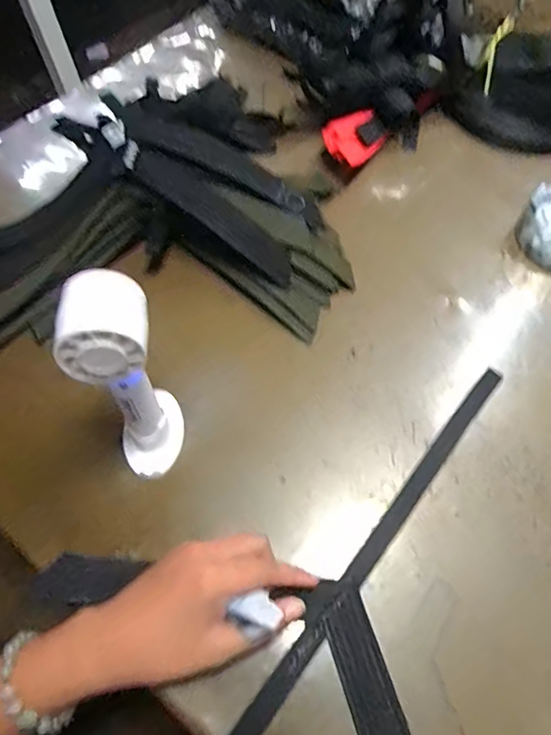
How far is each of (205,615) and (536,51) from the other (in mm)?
666

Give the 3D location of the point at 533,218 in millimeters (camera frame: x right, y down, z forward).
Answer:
(261, -151, 494)

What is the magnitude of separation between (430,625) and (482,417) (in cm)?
16.6

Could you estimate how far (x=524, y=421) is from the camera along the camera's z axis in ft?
1.35

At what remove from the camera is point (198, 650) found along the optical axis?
30.9 cm

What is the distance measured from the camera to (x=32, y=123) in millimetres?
632

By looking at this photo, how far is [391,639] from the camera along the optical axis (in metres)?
0.34

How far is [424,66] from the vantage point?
58.8 cm

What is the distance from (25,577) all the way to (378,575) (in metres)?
0.33

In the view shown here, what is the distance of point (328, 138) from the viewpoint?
1.743 feet

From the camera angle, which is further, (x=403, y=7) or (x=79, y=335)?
(x=403, y=7)

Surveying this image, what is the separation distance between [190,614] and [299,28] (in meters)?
0.66

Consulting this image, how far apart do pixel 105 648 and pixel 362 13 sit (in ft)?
2.18

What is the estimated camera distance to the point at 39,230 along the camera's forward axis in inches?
19.43

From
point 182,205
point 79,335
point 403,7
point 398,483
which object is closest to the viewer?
point 79,335

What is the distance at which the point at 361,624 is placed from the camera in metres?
0.34

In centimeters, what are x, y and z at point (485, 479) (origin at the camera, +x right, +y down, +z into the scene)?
(16.5, 8.8, 38.6)

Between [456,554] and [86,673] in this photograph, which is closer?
[86,673]

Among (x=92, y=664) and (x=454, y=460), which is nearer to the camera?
(x=92, y=664)

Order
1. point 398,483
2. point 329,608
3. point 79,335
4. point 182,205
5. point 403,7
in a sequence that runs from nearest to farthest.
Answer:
point 79,335, point 329,608, point 398,483, point 182,205, point 403,7

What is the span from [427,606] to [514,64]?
22.98 inches

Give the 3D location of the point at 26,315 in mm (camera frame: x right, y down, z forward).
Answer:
(-228, -48, 473)

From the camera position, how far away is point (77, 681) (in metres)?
0.30
